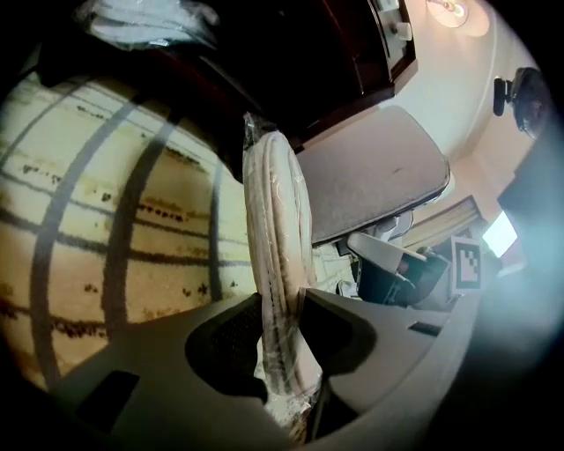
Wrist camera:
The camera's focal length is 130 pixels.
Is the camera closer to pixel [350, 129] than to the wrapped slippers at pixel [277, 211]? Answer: no
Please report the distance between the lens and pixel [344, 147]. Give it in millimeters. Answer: approx. 535 mm
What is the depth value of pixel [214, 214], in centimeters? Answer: approx. 21.2 cm
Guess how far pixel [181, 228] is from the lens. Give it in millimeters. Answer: approx. 157 mm
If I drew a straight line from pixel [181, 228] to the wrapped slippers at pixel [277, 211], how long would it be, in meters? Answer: approx. 0.143 m
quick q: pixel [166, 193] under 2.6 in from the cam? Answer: no
